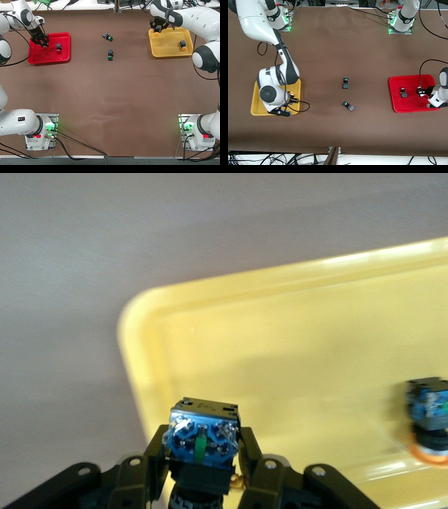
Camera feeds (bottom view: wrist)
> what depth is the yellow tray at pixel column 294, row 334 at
Depth: 24.2cm.
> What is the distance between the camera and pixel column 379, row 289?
Around 23.8cm.
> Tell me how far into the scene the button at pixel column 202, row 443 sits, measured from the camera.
12.3cm, roughly.
